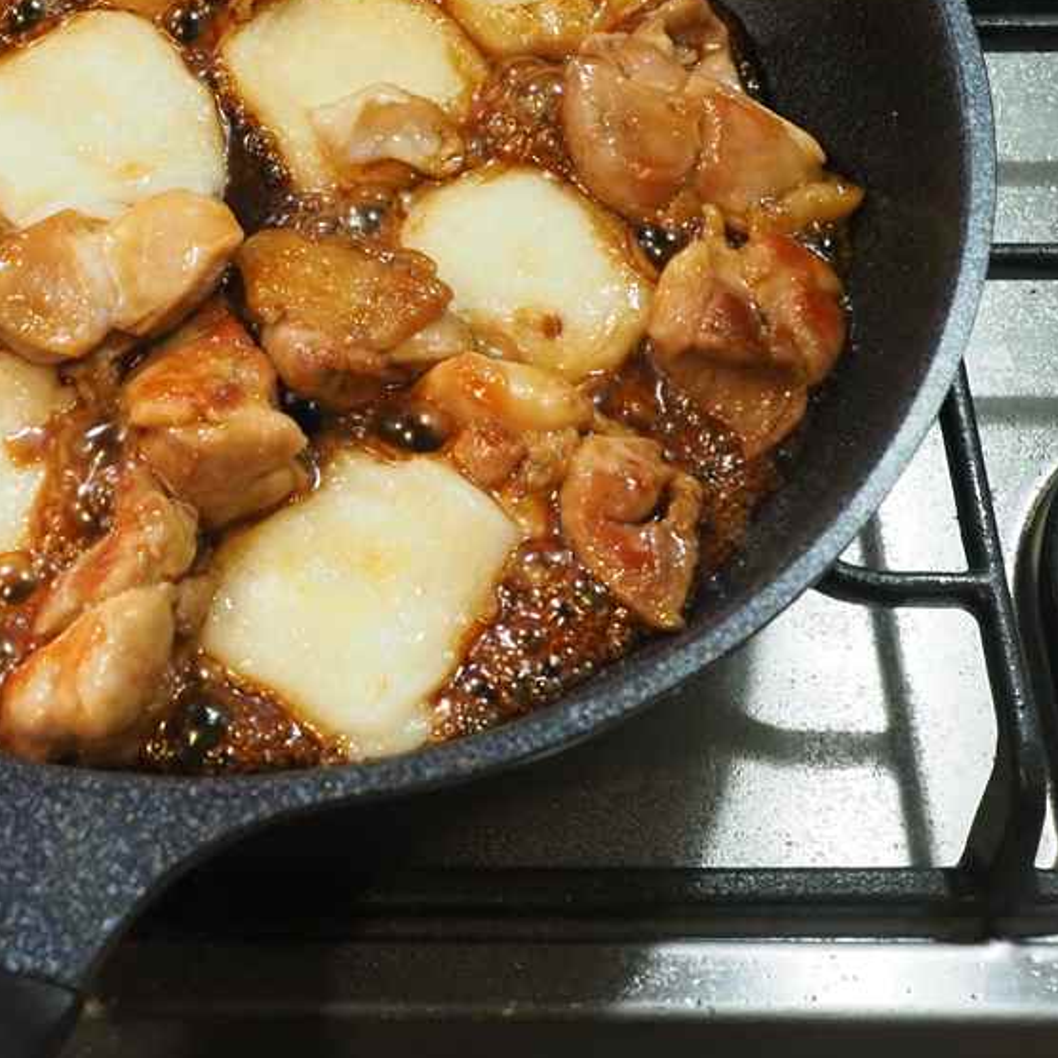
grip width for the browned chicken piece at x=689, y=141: 34 mm.
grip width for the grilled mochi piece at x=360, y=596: 49 mm.
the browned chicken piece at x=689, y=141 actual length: 59 mm.
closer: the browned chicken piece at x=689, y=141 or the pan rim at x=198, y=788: The pan rim.
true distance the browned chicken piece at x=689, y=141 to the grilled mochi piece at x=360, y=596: 109 mm.
